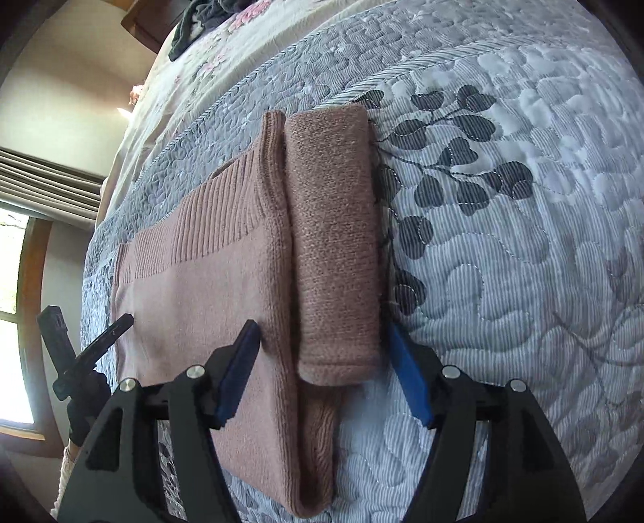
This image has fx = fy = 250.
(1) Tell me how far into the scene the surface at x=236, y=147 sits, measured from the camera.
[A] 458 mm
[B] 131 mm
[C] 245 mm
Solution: C
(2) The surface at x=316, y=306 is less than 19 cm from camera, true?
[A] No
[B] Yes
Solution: B
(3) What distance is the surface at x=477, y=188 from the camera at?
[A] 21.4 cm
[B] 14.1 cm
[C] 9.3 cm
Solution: C
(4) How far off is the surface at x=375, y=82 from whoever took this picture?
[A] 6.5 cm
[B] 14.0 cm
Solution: B
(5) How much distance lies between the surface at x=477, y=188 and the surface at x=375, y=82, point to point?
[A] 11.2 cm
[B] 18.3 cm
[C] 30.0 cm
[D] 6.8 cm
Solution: A
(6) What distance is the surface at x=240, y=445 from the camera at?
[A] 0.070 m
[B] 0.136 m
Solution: B
